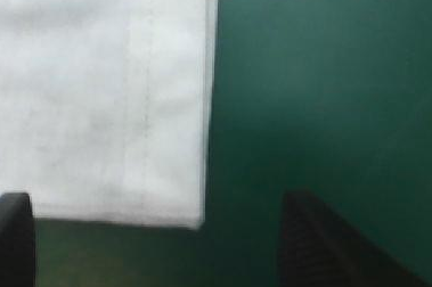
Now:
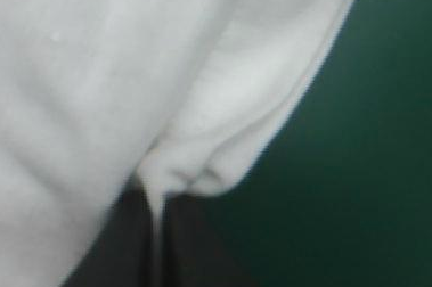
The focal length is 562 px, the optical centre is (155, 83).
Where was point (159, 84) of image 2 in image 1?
[57, 5]
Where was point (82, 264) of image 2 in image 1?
on the gripper
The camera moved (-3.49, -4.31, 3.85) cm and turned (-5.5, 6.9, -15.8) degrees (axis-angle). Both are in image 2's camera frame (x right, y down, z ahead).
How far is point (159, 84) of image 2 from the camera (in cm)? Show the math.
In image 1: (57, 5)
Lens distortion: small
Without the rotation = (57, 5) rotated by (5.5, -6.9, 15.8) degrees = (18, -88)
Disparity in y = -88 - 84 = -172 px
Pixels from centre = -88 - 83 = -171 px
Depth = (focal length * move down - pixels from centre * move ahead) / disparity = (562 * (-4.31) - (-171) * 3.85) / (-172) = (-2422.22 - (-658.35)) / (-172) = -1763.87 / (-172) = 10.3 cm
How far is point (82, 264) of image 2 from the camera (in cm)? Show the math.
In image 1: it moves with the camera, so can't triangulate
Estimated depth: about 8.7 cm
